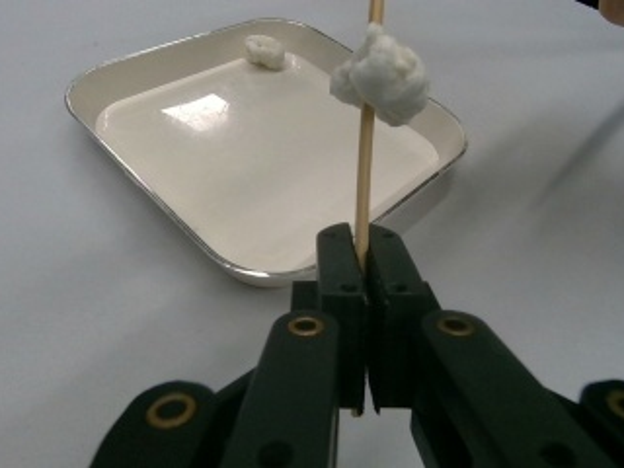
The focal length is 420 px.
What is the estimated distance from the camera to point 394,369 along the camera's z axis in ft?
0.254

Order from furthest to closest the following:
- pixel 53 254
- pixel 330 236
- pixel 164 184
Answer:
pixel 164 184, pixel 53 254, pixel 330 236

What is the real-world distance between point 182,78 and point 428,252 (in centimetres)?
16.1

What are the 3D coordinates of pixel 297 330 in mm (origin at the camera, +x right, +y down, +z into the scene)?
(-2, 16, 71)

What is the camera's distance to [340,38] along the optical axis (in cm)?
29.7

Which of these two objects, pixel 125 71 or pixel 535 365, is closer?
pixel 535 365

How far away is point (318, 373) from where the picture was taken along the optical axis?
0.060 m

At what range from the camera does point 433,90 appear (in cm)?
27.0

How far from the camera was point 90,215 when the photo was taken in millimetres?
169

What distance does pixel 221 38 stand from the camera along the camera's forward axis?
0.784ft

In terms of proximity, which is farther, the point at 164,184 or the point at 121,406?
the point at 164,184

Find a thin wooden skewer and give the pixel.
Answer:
[365, 176]

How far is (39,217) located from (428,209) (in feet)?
0.542

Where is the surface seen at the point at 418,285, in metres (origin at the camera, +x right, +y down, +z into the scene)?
(0.020, 0.010, 0.079)

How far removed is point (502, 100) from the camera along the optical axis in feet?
0.902

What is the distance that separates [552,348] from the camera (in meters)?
0.162

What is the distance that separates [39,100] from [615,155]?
1.054 feet

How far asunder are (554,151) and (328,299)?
0.227 m
